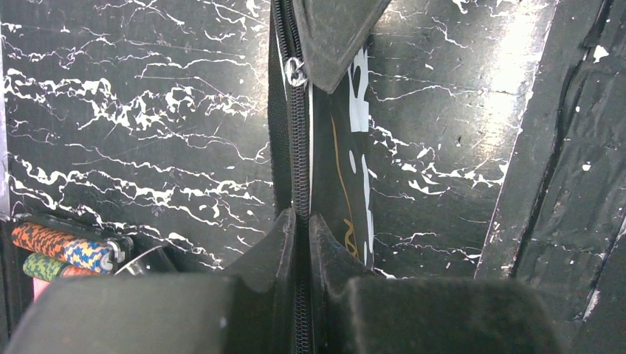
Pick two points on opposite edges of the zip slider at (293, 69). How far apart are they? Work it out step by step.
True span ≈ 1.3 cm
Opposite edges: (291, 57), (298, 86)
Span in pixels = sqrt((298 - 291)^2 + (86 - 57)^2) = 30 px
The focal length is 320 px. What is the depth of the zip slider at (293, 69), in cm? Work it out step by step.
Distance = focal length * true span / span in pixels = 320 * 1.3 / 30 = 13.9 cm
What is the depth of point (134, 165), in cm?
43.7
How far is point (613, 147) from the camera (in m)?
0.275
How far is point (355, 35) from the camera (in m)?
0.122
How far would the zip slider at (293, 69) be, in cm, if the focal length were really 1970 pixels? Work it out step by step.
Distance = focal length * true span / span in pixels = 1970 * 1.3 / 30 = 85.4 cm
